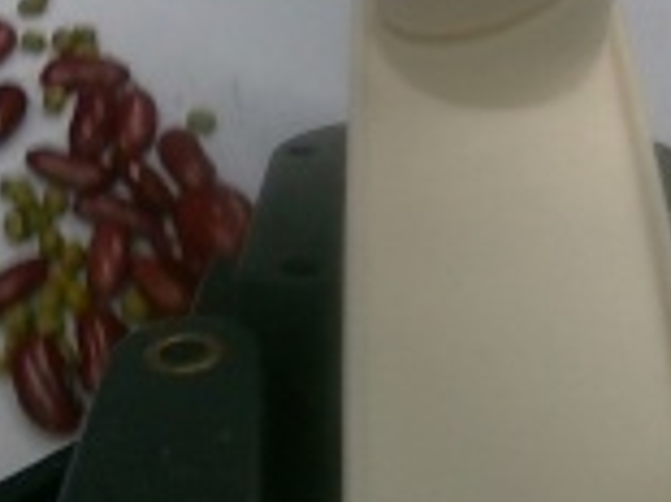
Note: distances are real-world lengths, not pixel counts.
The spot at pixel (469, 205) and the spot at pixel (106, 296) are 90 millimetres apart.
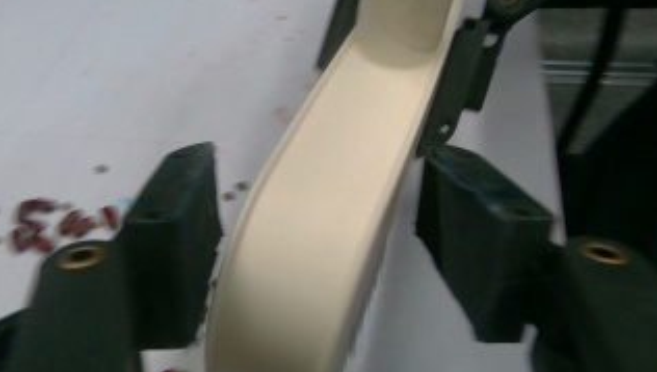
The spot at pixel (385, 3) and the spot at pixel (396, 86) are 21 millimetres apart.
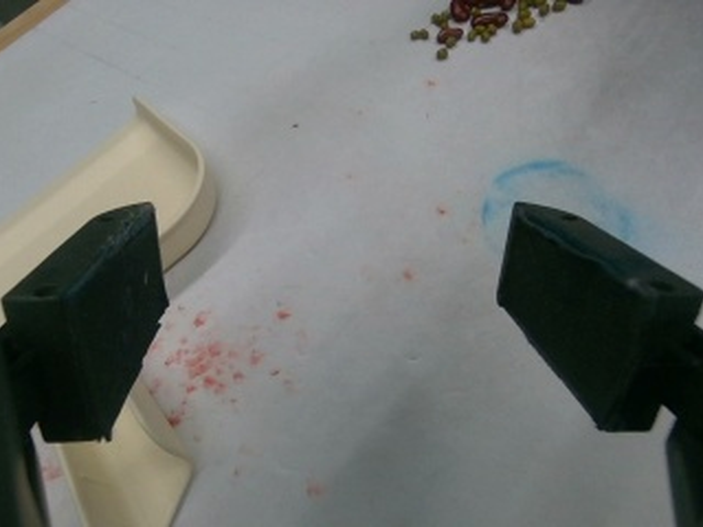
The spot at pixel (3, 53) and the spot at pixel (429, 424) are 394 millimetres apart.
